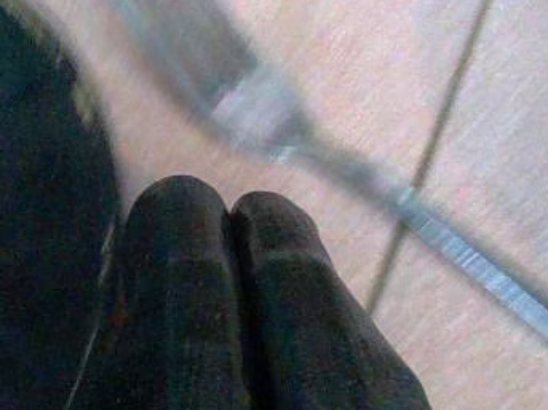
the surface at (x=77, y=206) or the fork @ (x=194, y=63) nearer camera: the surface at (x=77, y=206)
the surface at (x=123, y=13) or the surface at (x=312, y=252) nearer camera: the surface at (x=312, y=252)
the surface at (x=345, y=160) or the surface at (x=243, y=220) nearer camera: the surface at (x=243, y=220)
